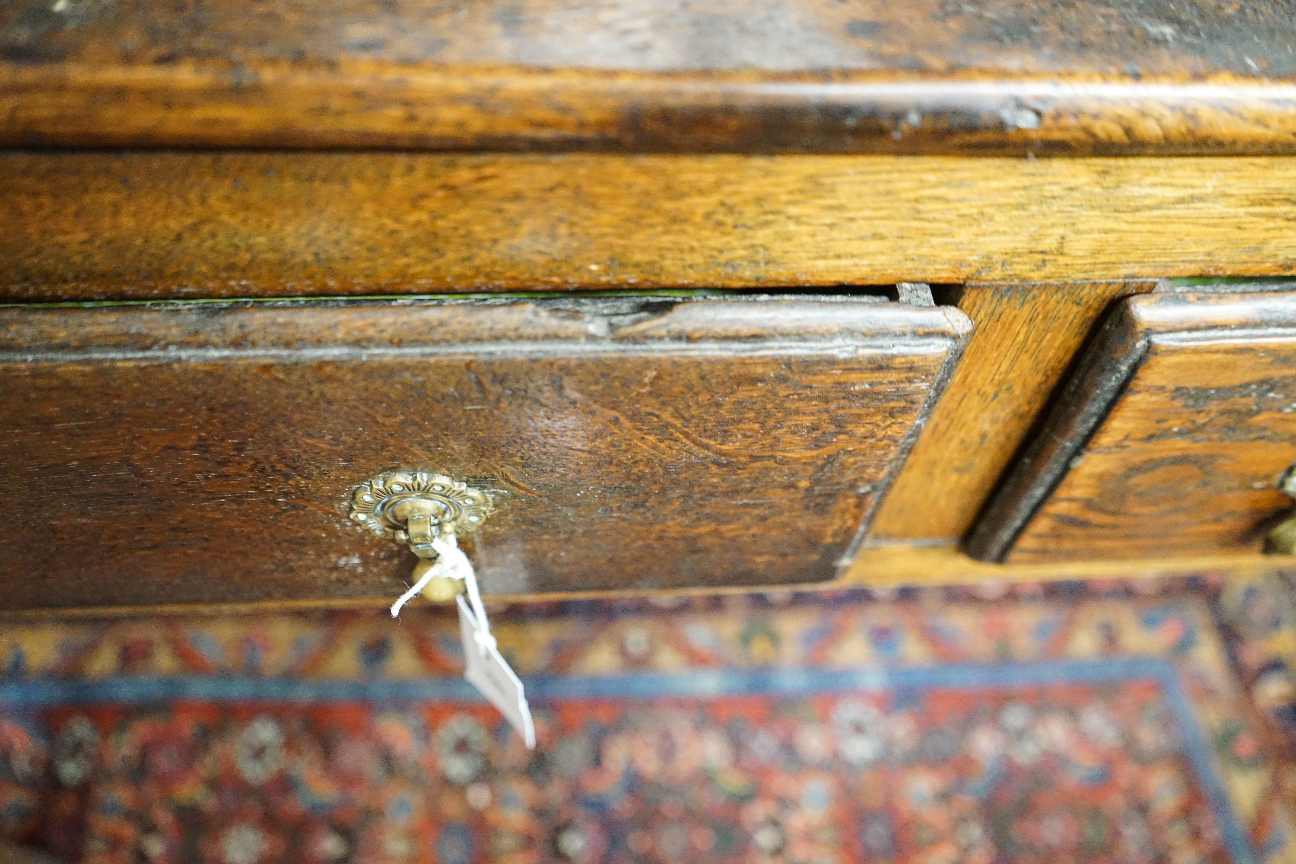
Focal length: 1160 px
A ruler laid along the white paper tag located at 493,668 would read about 5 cm.
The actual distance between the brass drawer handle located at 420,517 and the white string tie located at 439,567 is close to 2 cm.
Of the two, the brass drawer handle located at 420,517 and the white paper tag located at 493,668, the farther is the white paper tag.
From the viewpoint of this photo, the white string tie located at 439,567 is 32 cm away.
